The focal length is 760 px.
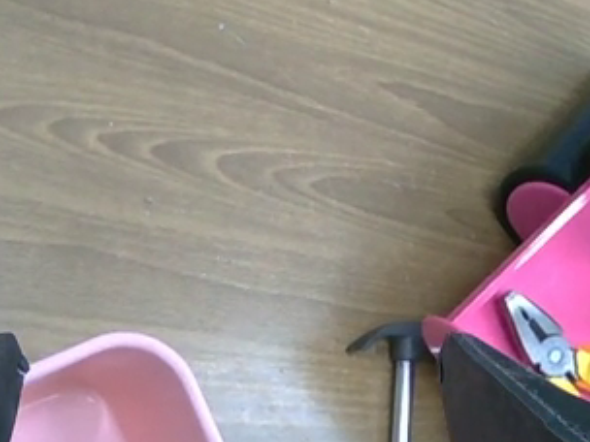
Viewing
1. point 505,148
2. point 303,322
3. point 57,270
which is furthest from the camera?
point 505,148

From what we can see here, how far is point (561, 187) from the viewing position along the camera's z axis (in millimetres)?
437

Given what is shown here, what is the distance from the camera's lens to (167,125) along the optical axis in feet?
1.278

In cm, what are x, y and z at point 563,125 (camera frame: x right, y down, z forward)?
(17.0, -6.0, 49.2)

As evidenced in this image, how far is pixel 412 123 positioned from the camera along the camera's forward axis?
0.475 m

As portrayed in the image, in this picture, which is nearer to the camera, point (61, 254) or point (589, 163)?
point (61, 254)

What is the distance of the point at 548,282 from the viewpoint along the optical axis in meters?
0.410

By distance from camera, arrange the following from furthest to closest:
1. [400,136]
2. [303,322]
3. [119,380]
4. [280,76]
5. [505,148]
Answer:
[505,148] > [400,136] > [280,76] > [303,322] > [119,380]

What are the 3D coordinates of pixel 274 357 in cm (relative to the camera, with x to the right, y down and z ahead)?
(-1.1, 7.0, 38.3)

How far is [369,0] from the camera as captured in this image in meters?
0.486

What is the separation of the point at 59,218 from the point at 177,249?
0.059m

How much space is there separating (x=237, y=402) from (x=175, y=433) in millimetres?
82

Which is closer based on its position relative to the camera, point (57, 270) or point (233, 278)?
point (57, 270)

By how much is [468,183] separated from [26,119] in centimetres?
27.1

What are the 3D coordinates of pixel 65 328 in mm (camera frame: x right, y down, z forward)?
(-103, 48, 335)

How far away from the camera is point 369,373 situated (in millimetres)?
409

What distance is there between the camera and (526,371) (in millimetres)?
120

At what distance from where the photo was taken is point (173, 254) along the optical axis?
1.219ft

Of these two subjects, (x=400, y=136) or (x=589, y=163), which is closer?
(x=589, y=163)

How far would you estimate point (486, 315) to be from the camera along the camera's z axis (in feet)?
1.287

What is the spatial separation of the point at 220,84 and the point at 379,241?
125mm

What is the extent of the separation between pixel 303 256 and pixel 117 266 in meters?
0.103

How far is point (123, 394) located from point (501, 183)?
0.889 feet
